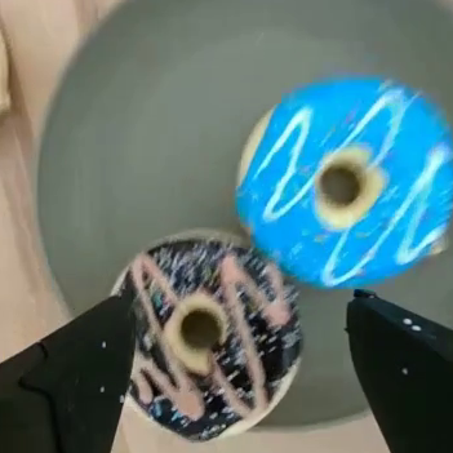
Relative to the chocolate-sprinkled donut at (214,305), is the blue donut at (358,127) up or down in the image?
Up
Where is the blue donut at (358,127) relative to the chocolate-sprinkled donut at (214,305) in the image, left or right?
Right
